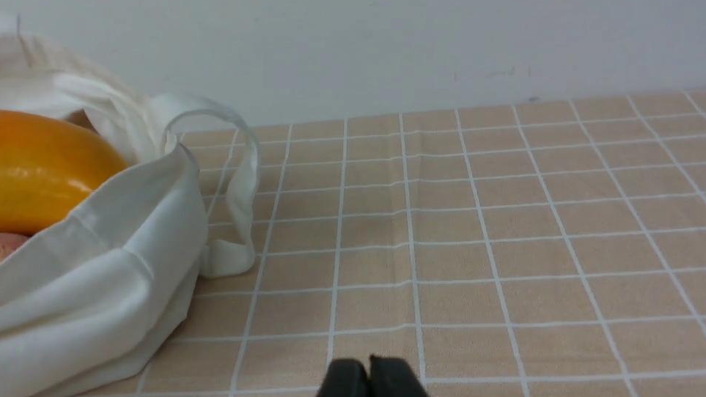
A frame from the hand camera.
Query: How much further from the lens than pixel (531, 344) is pixel (386, 257)? Tell me briefly.
Result: Approximately 6.5 centimetres.
Query: Looking at this photo, would you say pixel (27, 225) is nearer to the camera than the bag seen at (68, 312)?
Result: No
Query: How far is pixel (133, 118) from pixel (386, 257)? Tell me briefly.
Result: The distance is about 16.3 centimetres.
Query: I'd like to know the distance between pixel (364, 171) and the bag seen at (68, 312). Tell me briefly.
Result: 24.6 centimetres
Query: Give me the depth of pixel (364, 171). Tell me briefly.
Result: Pixel (364, 171) sits about 47.7 centimetres away.
Query: How far away does pixel (133, 118) sit from the point where this was shot? Tell me briefly.
Result: Depth: 36.3 centimetres.
Query: So how far away from us is pixel (607, 213) in this picture? Tell me briefly.
Result: Pixel (607, 213) sits about 41.8 centimetres away.
Query: Length of the straight line joining pixel (27, 225) and pixel (567, 87)? Tell me briefly.
Result: I'd say 41.9 centimetres.
